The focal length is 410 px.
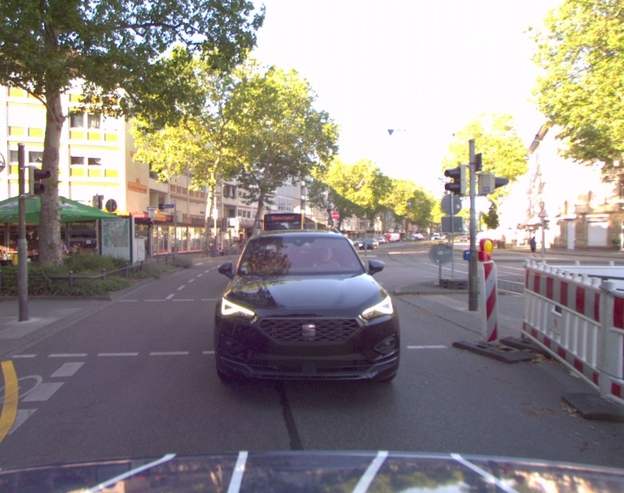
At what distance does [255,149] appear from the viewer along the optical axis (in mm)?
29180

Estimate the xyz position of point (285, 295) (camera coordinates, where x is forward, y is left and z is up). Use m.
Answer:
(4.37, 0.33, -0.52)

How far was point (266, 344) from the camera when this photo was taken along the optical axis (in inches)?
138

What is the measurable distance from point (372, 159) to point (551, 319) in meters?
78.5

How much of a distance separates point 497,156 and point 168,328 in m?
55.2

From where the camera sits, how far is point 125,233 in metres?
15.6

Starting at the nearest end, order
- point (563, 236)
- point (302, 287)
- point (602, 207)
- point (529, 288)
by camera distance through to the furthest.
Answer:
point (302, 287)
point (529, 288)
point (602, 207)
point (563, 236)

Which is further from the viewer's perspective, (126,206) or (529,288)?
(126,206)

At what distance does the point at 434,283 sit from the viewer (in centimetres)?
1456

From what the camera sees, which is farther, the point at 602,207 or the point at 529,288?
the point at 602,207

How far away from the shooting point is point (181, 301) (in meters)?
10.5

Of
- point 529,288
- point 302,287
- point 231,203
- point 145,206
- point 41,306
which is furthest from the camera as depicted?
point 231,203

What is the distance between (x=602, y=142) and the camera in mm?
30221

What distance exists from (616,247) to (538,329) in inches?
1848

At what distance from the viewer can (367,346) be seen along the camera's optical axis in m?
3.63

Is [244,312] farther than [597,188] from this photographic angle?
No

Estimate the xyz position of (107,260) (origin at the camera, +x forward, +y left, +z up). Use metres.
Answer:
(13.65, 7.34, -0.48)

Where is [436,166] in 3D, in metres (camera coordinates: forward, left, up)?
(65.94, -17.80, 12.04)

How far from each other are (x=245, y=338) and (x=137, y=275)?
39.4 feet

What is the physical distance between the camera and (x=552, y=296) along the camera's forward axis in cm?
507

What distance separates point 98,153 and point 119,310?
82.2ft

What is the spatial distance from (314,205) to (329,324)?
73254 mm

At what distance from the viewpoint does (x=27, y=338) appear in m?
6.38
